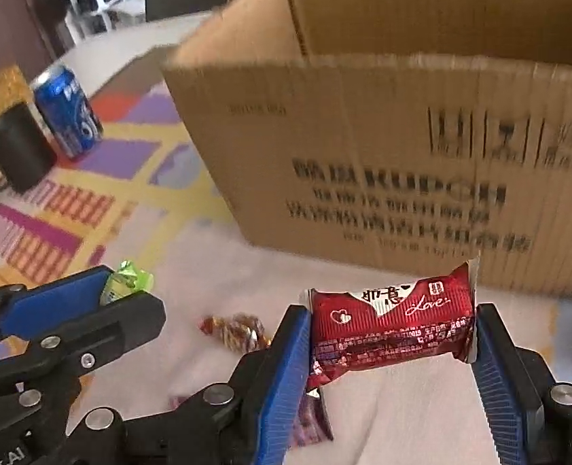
<question>How far into the scene is the red bar at 393,325, counting from the camera?
[A] 10.6 cm
[B] 16.4 cm</question>
<answer>A</answer>
<question>The twisted candy at 236,332 is how far from the camera?
[A] 118.3 cm
[B] 24.4 cm
[C] 41.3 cm
[D] 69.9 cm</question>
<answer>B</answer>
<question>distance from camera to point 285,355?
[A] 9.1 cm
[B] 5.5 cm</question>
<answer>A</answer>
<question>Does the camera see point 393,166 at a greater distance than point 223,164?
[A] No
[B] Yes</question>
<answer>A</answer>
<question>how far behind point 362,75, depth-wise, is point 206,282?
[A] 25.8 cm
[B] 9.1 cm
[C] 15.3 cm</question>
<answer>C</answer>
